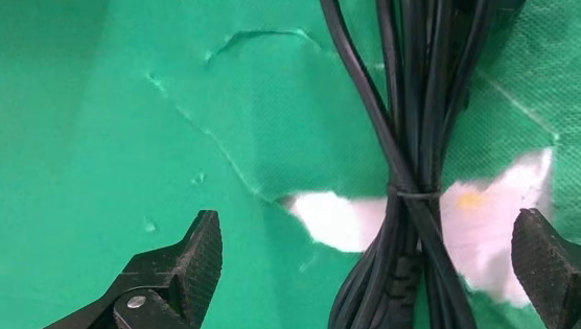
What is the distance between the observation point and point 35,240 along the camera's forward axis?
13.73 inches

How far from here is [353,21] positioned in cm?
22.7

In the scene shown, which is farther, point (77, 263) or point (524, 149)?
point (77, 263)

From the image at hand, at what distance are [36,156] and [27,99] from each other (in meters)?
0.039

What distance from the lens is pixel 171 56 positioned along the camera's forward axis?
0.922 ft

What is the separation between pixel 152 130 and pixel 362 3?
0.485 ft

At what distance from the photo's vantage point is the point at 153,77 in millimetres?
288

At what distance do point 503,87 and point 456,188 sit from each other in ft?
0.167

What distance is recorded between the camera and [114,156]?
1.012ft

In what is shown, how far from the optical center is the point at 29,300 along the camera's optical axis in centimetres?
35.7

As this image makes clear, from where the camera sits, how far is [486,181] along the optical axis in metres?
0.205

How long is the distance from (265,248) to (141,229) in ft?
0.297

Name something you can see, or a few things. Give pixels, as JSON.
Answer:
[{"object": "power cord", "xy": [413, 205]}]

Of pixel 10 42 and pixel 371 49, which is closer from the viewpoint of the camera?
pixel 371 49

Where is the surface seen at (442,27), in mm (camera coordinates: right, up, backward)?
(57, 51, -169)

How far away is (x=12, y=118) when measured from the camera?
35.0 centimetres

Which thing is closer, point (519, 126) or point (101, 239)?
point (519, 126)

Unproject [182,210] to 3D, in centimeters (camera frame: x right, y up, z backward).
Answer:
(-6.6, -2.9, -28.7)
